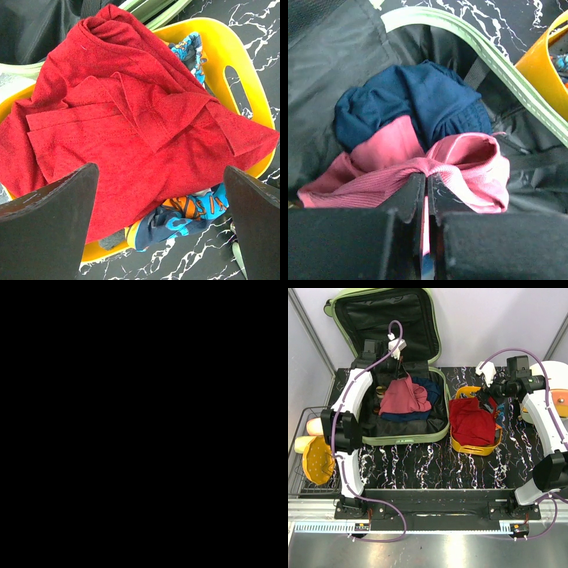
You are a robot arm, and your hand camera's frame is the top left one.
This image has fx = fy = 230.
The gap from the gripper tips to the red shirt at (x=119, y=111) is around 12.3 cm.
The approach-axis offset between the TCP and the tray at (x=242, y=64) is 17.4 cm.
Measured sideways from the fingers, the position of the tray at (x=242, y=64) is 10.1 cm right.
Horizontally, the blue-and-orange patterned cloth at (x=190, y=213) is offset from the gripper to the right.
